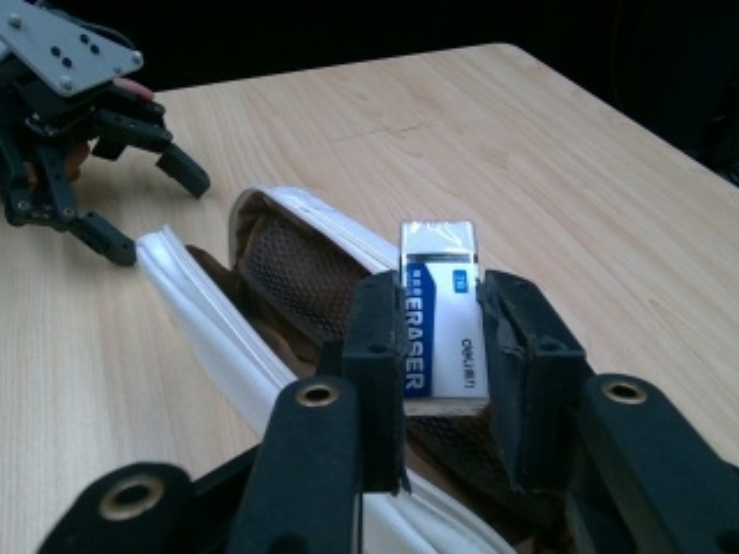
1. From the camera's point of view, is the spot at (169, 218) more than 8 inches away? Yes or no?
Yes.
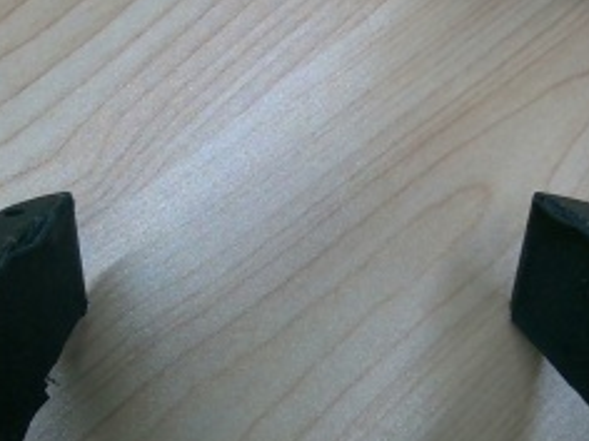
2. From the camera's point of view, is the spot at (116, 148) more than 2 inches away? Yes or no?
Yes.
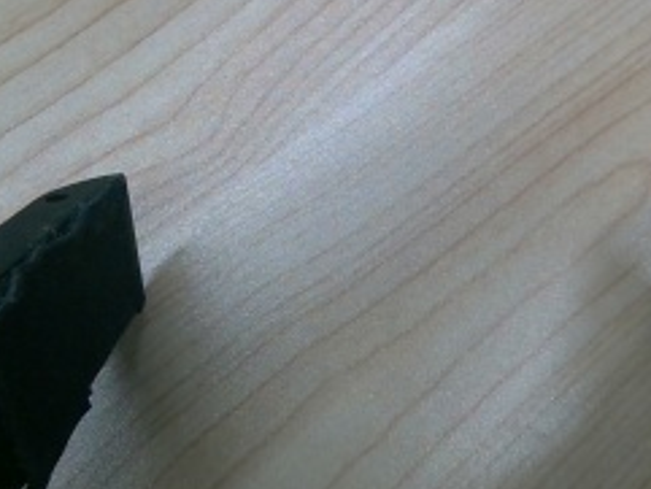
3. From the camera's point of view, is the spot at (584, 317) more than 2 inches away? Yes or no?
Yes.
